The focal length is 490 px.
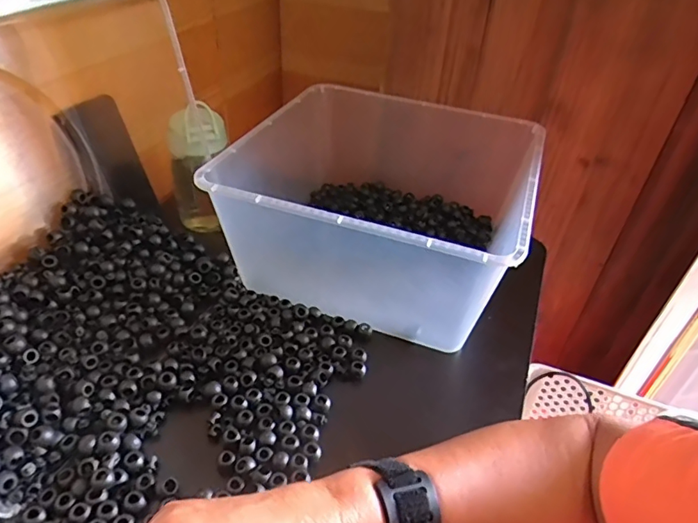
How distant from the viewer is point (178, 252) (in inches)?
20.71

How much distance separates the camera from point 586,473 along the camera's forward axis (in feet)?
1.058

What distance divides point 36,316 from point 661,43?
2.347ft

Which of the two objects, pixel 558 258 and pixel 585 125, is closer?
pixel 585 125

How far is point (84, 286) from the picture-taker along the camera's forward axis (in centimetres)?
47.2

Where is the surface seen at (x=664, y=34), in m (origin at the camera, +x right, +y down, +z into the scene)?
(0.344, -0.249, 0.535)

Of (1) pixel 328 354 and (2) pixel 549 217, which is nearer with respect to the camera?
(1) pixel 328 354

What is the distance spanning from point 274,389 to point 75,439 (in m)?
0.156

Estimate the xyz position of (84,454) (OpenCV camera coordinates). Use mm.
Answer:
(-198, 145, 366)

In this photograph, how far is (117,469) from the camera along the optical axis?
364 millimetres

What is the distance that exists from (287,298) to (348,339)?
3.29 inches

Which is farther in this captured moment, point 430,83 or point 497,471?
point 430,83

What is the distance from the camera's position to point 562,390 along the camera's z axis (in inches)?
27.44

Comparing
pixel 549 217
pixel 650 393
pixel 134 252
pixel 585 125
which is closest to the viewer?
pixel 134 252

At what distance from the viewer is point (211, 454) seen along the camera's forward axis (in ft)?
1.300

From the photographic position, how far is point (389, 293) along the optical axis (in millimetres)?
453

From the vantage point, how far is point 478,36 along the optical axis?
61.3cm

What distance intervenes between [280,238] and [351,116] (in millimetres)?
301

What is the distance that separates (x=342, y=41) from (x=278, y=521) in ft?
2.531

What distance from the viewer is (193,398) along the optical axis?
0.423 m

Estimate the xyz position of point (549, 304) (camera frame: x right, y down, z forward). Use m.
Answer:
(0.341, 0.073, 0.832)

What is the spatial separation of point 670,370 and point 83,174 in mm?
886

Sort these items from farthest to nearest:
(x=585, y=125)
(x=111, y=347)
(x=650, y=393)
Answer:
(x=650, y=393)
(x=585, y=125)
(x=111, y=347)
